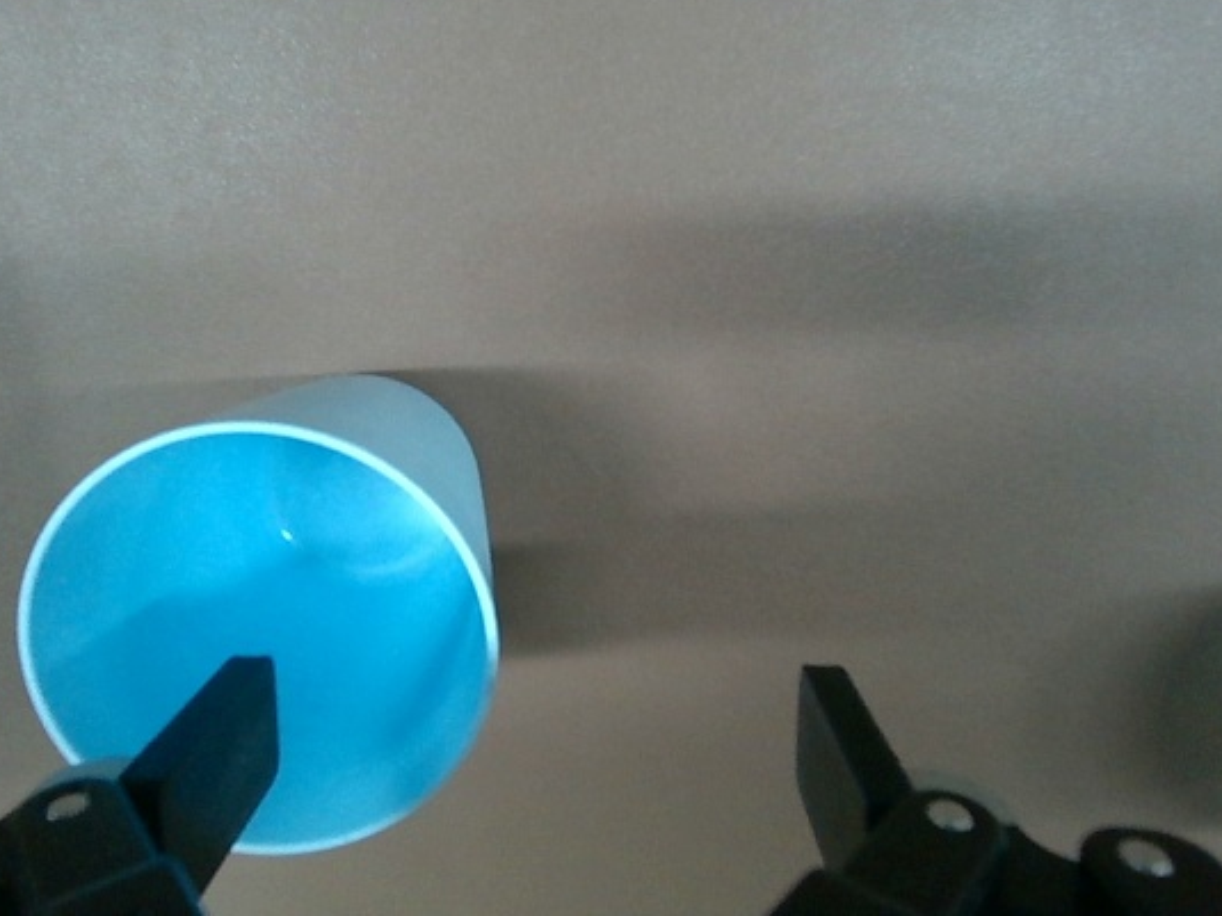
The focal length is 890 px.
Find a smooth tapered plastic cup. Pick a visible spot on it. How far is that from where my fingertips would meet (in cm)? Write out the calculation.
Where the fingertips would meet: at (538, 712), depth ~ 16.4 cm
Smooth tapered plastic cup: at (300, 528), depth ~ 21.9 cm
Forward = object depth - fingertip depth = 21.9 - 16.4 = 5.5 cm
Right of the fingertips ~ -6.2 cm
Down from the fingertips ~ -2.5 cm
Straight-line distance = sqrt(forward**2 + right**2 + down**2) = sqrt(5.5**2 + (-6.2)**2 + (-2.5)**2) = 8.7 cm
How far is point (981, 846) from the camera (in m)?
0.098
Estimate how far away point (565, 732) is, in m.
0.240
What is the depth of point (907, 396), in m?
0.222
